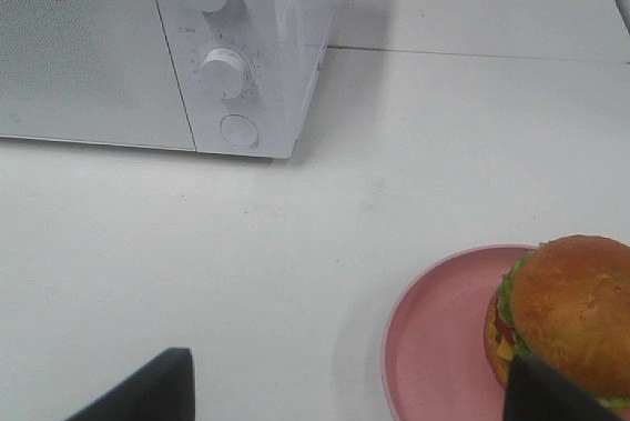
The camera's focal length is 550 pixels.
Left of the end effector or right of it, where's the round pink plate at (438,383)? right
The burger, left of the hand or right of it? right
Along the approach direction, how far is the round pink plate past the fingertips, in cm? about 22.6 cm
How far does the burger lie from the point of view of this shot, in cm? about 29.5 cm
